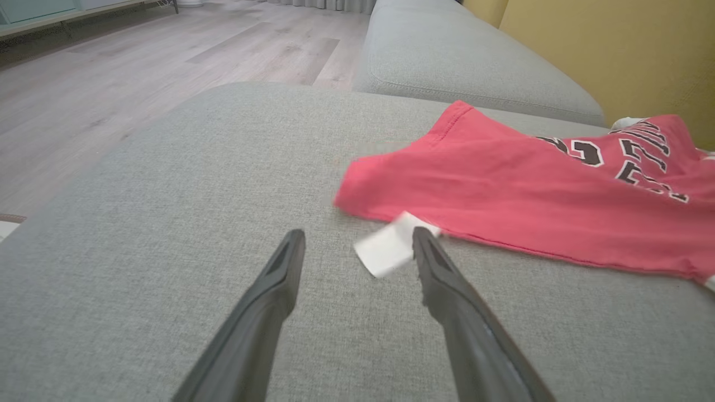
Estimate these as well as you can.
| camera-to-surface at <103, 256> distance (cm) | 16.8 |
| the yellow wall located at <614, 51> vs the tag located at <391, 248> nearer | tag |
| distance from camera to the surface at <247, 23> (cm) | 221.7 |
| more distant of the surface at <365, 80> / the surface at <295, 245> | surface at <365, 80> |
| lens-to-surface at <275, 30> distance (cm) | 211.8 |
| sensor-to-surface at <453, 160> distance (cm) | 22.2 |
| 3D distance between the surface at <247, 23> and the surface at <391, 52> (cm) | 221.1 |
